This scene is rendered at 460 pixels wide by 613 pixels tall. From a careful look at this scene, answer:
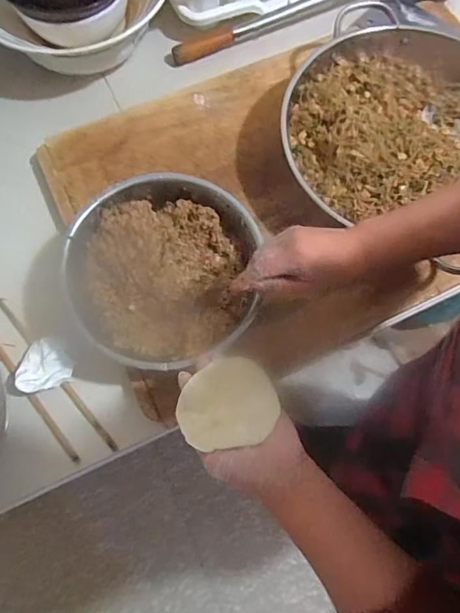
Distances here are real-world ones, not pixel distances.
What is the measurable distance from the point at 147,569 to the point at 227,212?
3.674 ft

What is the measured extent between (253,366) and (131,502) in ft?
3.155

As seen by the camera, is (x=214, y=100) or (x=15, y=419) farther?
(x=214, y=100)

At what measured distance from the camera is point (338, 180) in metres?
0.558

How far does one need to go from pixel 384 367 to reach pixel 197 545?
0.755m

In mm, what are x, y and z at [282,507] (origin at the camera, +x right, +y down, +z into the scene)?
(47, 181, 402)

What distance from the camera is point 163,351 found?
558 mm

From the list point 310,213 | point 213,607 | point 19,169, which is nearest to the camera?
point 310,213

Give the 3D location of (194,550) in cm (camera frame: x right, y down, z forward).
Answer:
(-9.9, 68.1, 124.5)

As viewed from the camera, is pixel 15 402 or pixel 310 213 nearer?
pixel 15 402

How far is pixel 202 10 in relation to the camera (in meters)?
0.723

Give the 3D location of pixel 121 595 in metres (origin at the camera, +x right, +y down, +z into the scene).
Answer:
(-0.302, 0.804, 1.244)

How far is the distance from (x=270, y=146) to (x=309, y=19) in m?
0.261

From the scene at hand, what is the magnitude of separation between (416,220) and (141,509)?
1.148 m

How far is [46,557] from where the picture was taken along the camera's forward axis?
1241mm

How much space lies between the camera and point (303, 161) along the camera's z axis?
573 millimetres

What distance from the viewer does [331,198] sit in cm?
55.4

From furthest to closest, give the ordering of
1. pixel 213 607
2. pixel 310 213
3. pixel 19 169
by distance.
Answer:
pixel 213 607 → pixel 19 169 → pixel 310 213

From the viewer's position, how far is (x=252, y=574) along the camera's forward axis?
1.234 meters

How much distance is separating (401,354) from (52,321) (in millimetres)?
1094

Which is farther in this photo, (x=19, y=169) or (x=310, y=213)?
(x=19, y=169)

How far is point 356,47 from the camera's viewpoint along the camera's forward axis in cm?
63.5

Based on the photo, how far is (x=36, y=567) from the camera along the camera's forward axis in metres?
1.237
